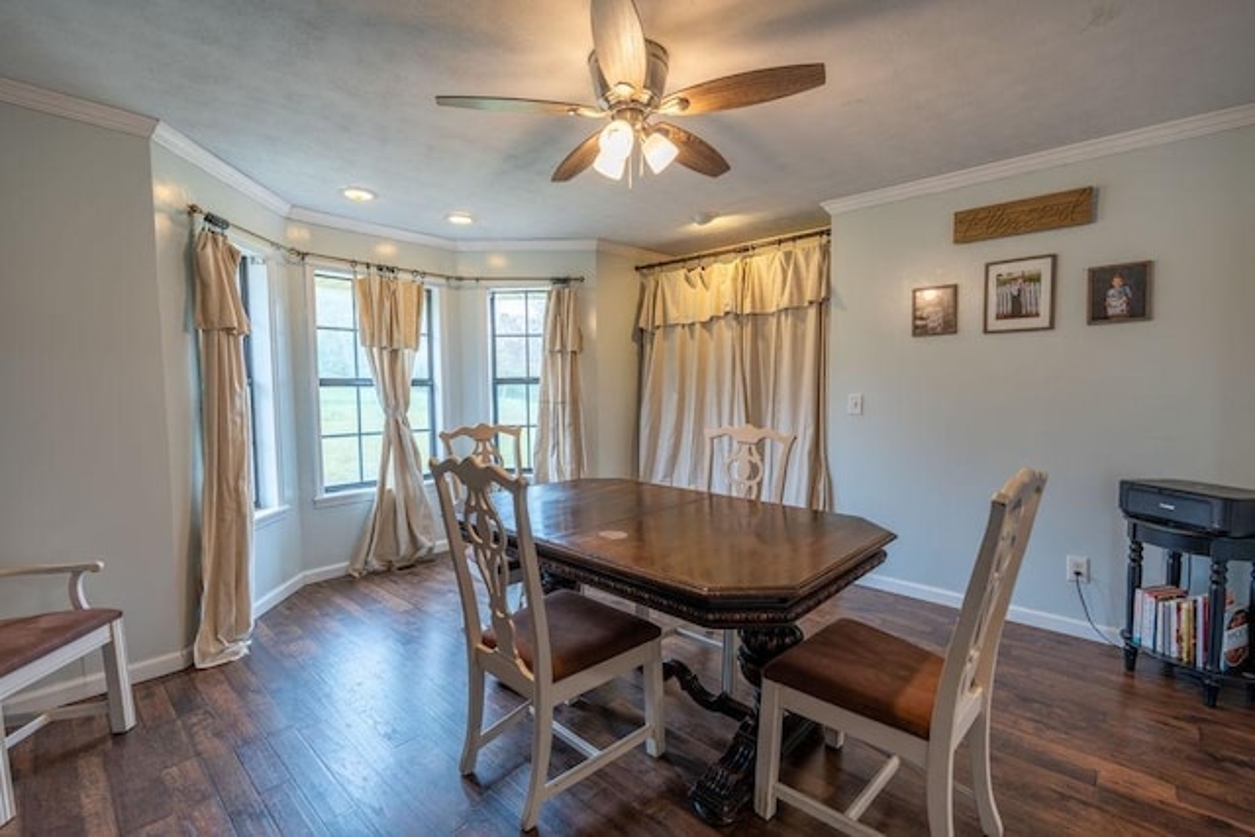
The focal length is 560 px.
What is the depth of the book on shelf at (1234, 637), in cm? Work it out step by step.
Opposite edges: (1233, 602), (1233, 670)
Real span ≈ 26.1 cm
Apparent span = 670 - 602 = 68 px
Depth = focal length * real span / apparent span = 560 * 26.1 / 68 = 214.9 cm
